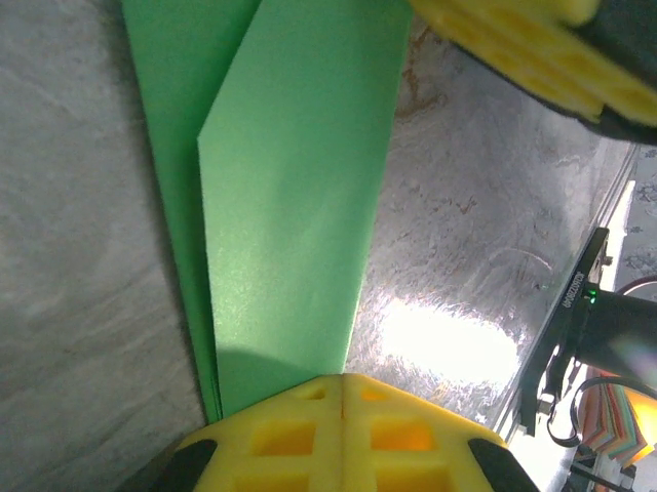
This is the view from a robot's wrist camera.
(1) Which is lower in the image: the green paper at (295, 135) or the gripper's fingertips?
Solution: the gripper's fingertips
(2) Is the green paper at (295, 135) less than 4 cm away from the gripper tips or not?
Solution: no
